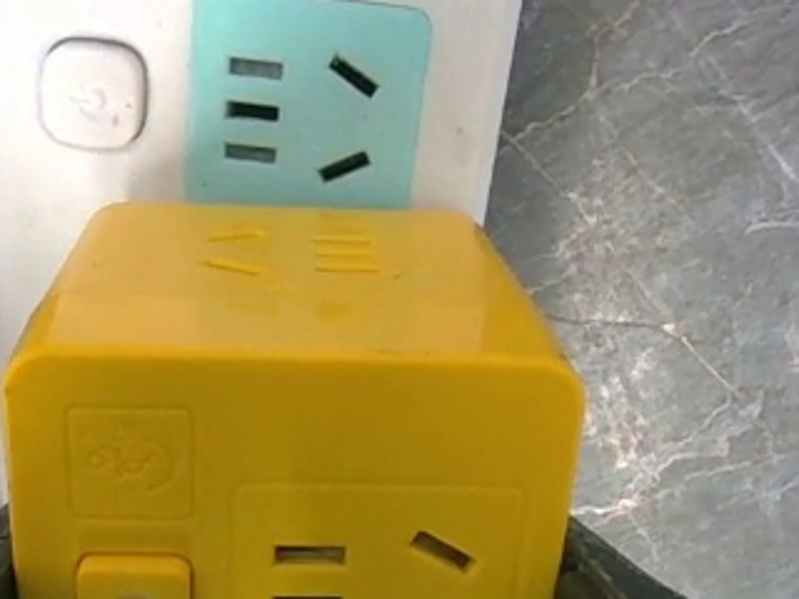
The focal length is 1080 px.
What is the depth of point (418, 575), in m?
0.113
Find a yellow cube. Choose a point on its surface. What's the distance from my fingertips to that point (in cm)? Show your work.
Where the fingertips would meet: pixel (292, 517), depth ≈ 15.0 cm
Yellow cube: pixel (290, 393), depth ≈ 10.5 cm
Ahead = object depth - fingertip depth = 10.5 - 15.0 = -4.5 cm
Right of the fingertips ≈ 0.0 cm
Down from the fingertips ≈ -1.7 cm
Straight-line distance = √(ahead² + right² + down²) = √((-4.5)² + 0.0² + (-1.7)²) = 4.8 cm
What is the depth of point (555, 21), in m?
0.179
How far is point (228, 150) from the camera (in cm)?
15.6
